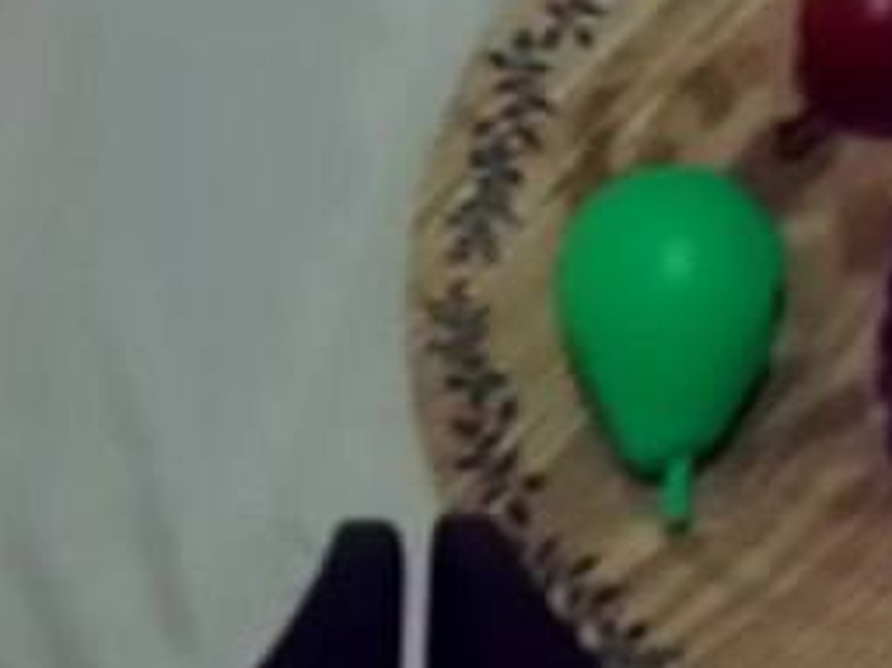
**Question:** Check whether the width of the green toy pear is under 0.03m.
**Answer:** No.

